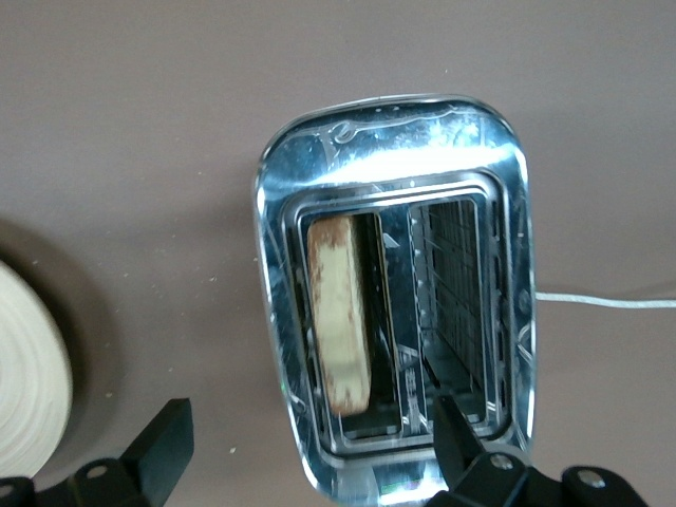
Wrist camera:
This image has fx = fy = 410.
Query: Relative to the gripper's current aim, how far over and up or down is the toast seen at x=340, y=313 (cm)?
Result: right 1.2, up 1.9
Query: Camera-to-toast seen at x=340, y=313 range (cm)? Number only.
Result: 23.1
